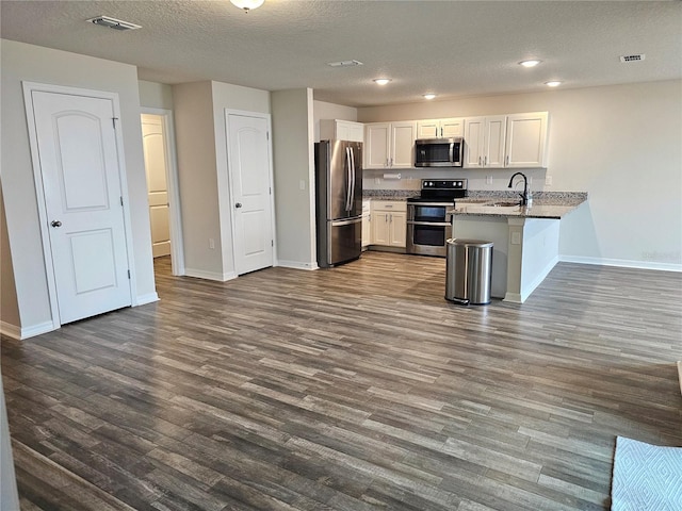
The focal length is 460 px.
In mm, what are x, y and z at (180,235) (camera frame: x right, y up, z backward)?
(-2180, 268, -6254)

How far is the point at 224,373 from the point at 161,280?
10.5 ft

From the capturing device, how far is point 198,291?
549cm

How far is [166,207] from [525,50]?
5.75 metres

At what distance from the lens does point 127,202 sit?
4.72 m

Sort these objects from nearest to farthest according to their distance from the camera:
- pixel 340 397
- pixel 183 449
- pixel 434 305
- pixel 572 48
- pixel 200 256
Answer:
1. pixel 183 449
2. pixel 340 397
3. pixel 572 48
4. pixel 434 305
5. pixel 200 256

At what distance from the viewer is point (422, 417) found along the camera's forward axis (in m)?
2.67

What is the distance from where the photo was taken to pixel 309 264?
659 cm

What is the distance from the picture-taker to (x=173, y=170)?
6078 millimetres

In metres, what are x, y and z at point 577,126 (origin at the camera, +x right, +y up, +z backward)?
(3.29, 1.80, -6.41)

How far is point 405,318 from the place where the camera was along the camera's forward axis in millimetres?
4379

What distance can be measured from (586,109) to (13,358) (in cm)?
711

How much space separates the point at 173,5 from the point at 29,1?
84 cm

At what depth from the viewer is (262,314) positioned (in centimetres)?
457

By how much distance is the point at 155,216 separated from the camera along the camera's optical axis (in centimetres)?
736

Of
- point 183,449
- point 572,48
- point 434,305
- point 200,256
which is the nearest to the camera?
point 183,449

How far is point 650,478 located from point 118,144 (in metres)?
4.89

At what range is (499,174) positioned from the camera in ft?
23.5

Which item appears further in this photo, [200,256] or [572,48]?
[200,256]

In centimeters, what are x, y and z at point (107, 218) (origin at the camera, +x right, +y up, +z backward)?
(-231, 36, -455)

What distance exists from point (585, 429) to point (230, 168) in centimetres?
486

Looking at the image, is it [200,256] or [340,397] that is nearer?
[340,397]
